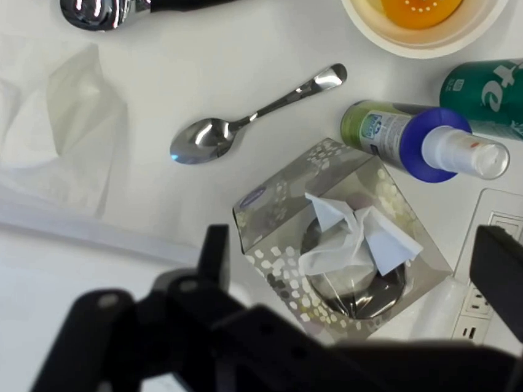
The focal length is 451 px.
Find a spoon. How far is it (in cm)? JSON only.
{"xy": [212, 138], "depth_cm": 40.8}
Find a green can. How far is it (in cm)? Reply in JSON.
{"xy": [520, 98], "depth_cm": 32.9}
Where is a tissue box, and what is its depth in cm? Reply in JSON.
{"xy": [349, 245], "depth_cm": 28.6}
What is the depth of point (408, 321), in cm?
49.7
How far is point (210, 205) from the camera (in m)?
0.43
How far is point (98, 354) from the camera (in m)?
0.09
